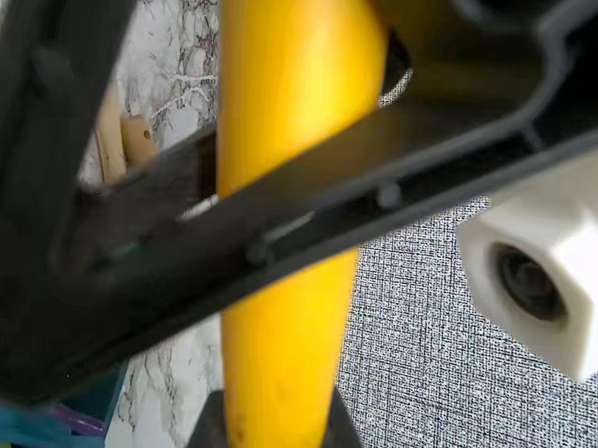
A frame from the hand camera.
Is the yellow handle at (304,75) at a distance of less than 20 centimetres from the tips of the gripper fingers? Yes.
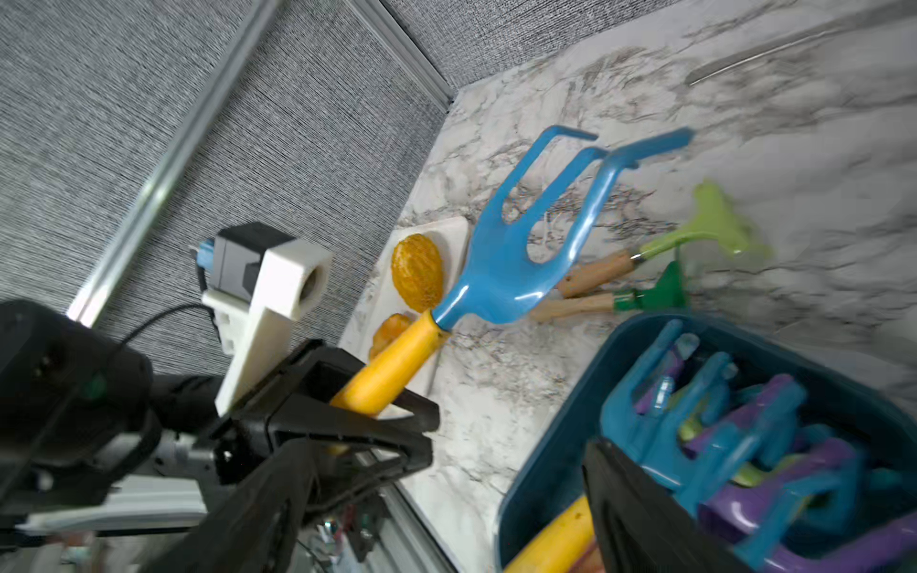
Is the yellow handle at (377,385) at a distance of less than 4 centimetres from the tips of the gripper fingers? No.
